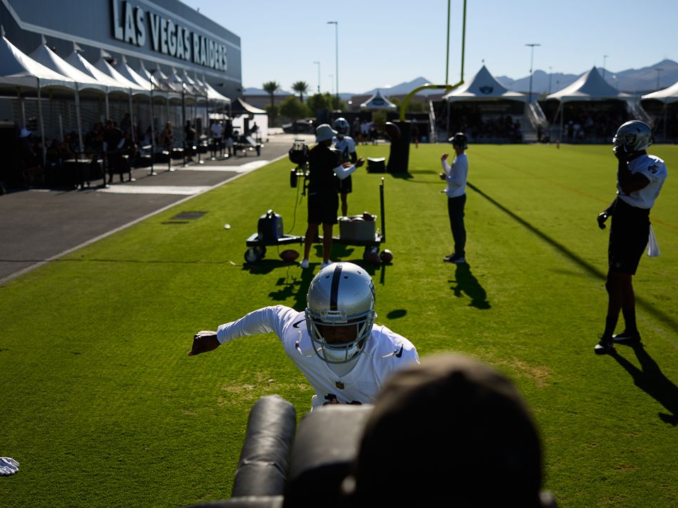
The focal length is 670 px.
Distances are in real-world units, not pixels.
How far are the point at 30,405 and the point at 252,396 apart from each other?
70.7 inches

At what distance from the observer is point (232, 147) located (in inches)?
1548

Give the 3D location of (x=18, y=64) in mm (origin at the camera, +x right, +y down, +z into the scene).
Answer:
(-9819, -5801, 20427)

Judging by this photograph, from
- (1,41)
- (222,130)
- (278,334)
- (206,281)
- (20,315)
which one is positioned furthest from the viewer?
(222,130)

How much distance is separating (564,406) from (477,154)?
33.6 m

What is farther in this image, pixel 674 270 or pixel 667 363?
pixel 674 270

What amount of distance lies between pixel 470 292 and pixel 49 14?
28.9 metres

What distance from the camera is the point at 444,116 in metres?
61.4

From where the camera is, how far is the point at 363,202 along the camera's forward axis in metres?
17.7

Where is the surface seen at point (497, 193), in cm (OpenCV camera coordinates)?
(464, -177, 1948)

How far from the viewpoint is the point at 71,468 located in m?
4.45

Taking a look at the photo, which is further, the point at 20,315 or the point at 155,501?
the point at 20,315

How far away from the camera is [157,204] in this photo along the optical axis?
17.7 meters

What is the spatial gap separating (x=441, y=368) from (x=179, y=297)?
7.94 meters

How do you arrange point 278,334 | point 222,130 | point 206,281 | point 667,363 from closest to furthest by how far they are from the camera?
point 278,334
point 667,363
point 206,281
point 222,130

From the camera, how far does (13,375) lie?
611 centimetres

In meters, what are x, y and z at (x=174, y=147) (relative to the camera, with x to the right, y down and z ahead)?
(-9.80, -6.36, 39.61)

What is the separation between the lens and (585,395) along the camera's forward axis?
5673 mm

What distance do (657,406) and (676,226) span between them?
10.0 metres

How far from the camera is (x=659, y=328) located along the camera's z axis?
7555 mm

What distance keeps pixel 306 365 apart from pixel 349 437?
208cm

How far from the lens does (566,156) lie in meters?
35.9

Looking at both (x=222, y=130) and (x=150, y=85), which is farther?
(x=222, y=130)
